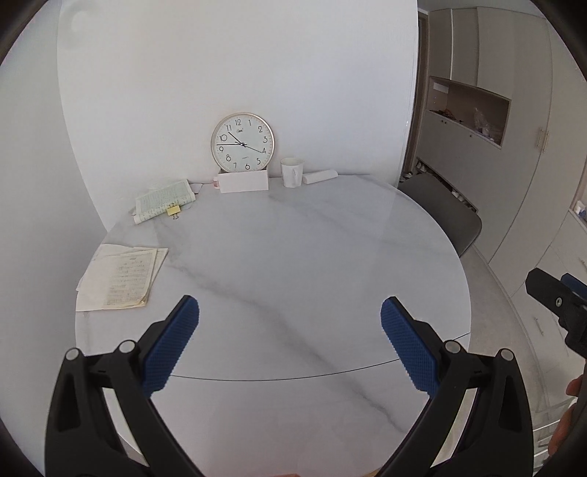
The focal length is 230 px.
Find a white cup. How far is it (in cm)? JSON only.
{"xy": [292, 172], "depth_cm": 82.3}
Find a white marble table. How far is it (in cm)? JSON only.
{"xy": [294, 257], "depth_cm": 58.7}
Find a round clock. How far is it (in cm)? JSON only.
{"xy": [242, 142], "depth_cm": 80.0}
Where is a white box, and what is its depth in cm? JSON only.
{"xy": [243, 182], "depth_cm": 82.6}
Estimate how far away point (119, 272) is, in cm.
53.1
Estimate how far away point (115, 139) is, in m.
0.688
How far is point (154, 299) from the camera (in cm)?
47.9
